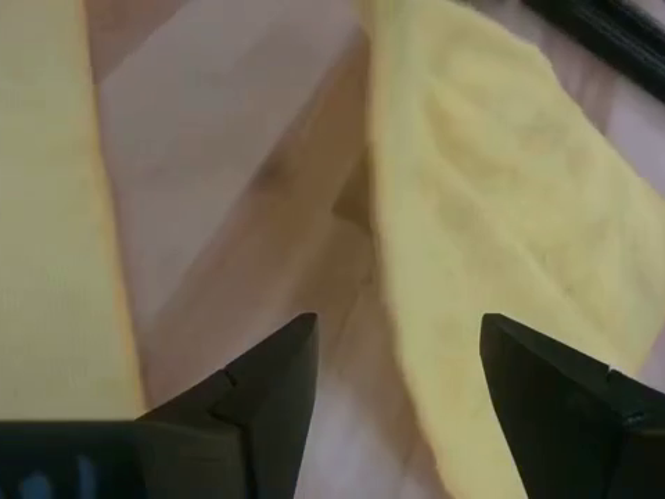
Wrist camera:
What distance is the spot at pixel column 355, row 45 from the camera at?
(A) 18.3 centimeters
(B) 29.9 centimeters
B
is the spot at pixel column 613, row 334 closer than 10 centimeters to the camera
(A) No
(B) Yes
A
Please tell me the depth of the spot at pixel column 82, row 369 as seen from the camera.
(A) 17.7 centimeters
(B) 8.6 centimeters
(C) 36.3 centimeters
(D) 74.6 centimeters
A
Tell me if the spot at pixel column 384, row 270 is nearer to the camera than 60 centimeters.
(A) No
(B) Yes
B
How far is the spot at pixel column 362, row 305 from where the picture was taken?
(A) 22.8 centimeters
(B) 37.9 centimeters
A
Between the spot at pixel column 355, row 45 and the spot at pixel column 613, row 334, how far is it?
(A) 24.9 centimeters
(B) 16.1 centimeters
A
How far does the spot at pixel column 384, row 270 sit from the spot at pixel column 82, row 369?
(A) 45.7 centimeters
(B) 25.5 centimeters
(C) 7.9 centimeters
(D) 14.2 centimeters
D
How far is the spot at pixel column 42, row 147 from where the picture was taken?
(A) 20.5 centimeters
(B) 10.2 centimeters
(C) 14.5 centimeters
A
